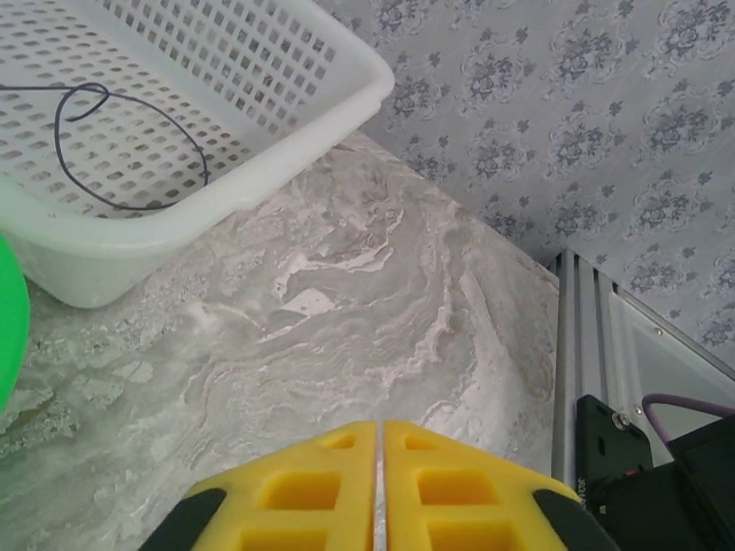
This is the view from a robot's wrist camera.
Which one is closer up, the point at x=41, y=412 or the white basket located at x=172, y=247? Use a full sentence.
When the point at x=41, y=412 and the white basket located at x=172, y=247 are compared by distance to the camera, the closer is the white basket located at x=172, y=247.
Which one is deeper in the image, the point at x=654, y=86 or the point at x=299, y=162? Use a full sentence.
Given the point at x=299, y=162 and the point at x=654, y=86, the farther one from the lens is the point at x=654, y=86.
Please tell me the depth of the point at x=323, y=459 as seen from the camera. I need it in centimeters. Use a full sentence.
The point at x=323, y=459 sits 7.2 cm from the camera.
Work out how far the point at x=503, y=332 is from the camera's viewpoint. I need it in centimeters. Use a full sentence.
The camera sees the point at x=503, y=332 at a depth of 37.3 cm.
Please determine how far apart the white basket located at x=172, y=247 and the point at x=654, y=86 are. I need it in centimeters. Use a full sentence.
In the real scene, the white basket located at x=172, y=247 and the point at x=654, y=86 are separated by 45.5 cm, point to point.
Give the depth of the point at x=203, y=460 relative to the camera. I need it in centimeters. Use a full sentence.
The distance between the lens and the point at x=203, y=460 is 20.5 cm.
